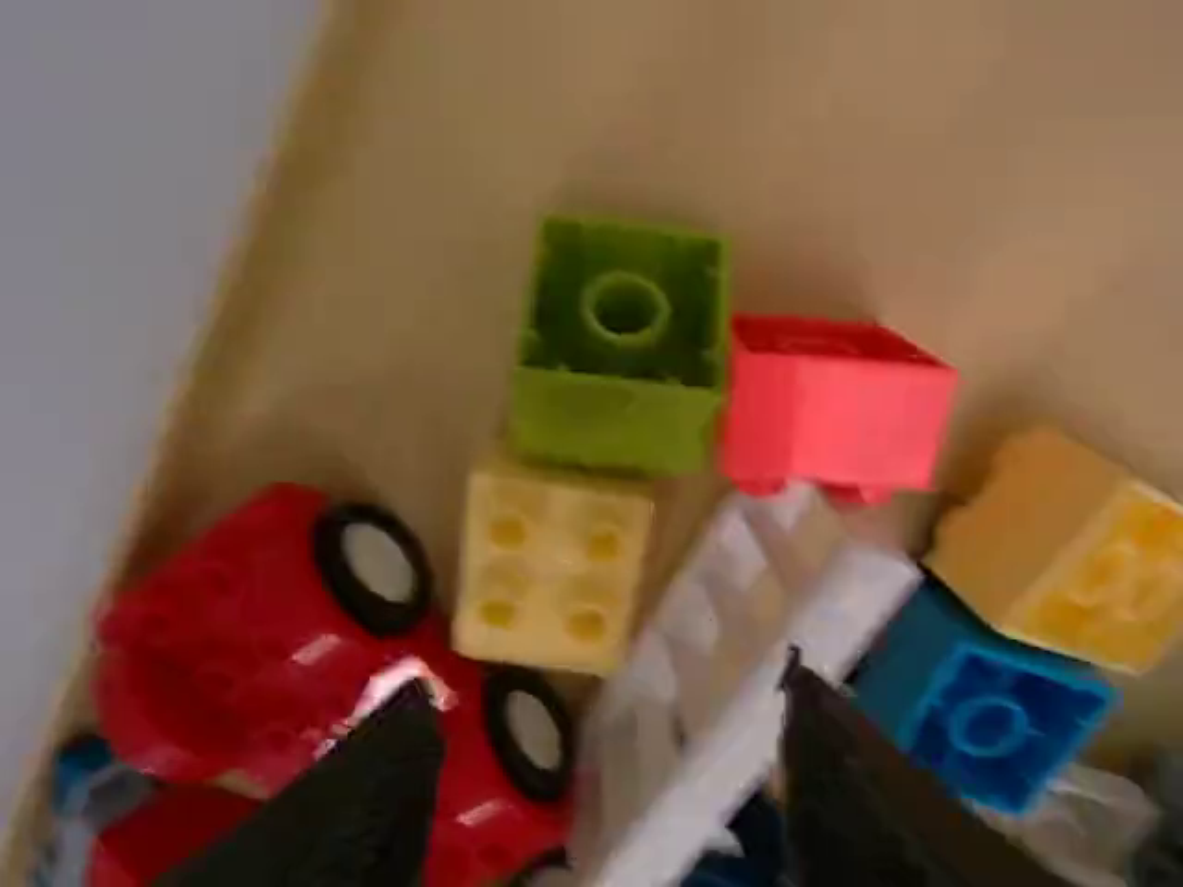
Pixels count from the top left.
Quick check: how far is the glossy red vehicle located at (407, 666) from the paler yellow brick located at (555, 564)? 34 millimetres
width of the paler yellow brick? 34 millimetres
